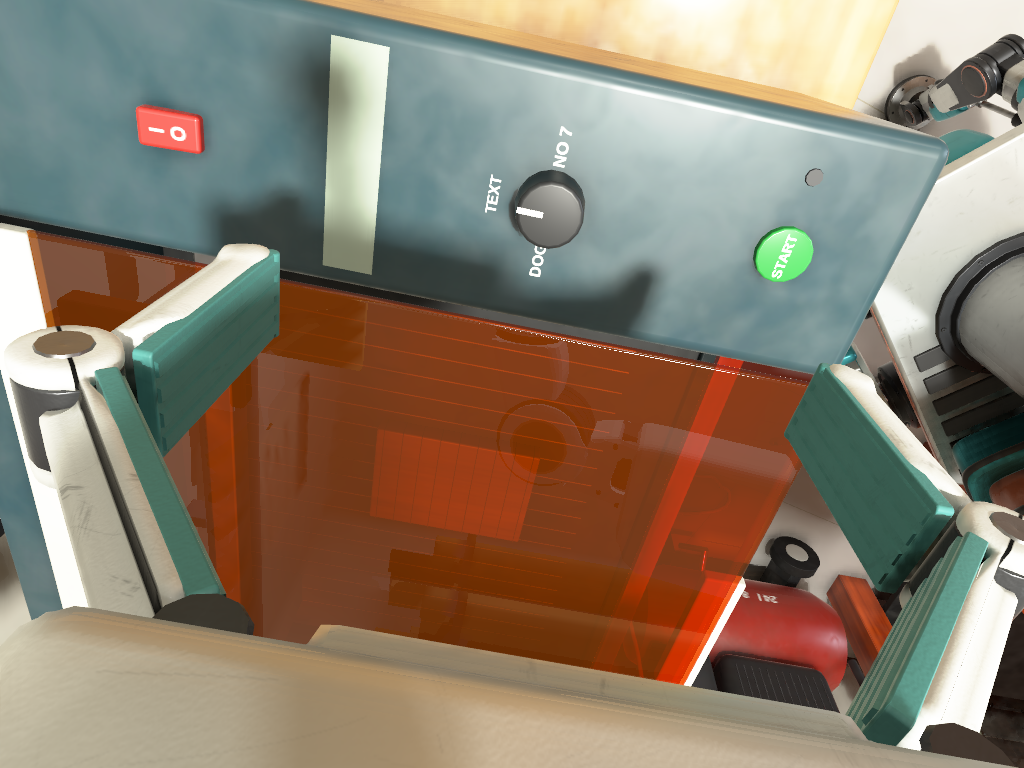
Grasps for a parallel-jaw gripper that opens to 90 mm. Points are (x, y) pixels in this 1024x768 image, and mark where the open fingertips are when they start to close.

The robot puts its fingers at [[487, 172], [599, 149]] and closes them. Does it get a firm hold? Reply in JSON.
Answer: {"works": false, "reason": "slips"}

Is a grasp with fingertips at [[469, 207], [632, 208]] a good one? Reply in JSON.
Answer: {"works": true}

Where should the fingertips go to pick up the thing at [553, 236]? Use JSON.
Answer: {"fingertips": [[494, 209], [606, 205]]}

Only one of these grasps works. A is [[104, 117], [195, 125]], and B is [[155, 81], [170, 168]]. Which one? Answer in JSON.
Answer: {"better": "B", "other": "slips"}

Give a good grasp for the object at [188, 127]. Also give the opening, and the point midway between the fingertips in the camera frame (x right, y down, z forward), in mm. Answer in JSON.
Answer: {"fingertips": [[172, 85], [173, 168]], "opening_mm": 35, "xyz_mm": [-149, -112, 277]}

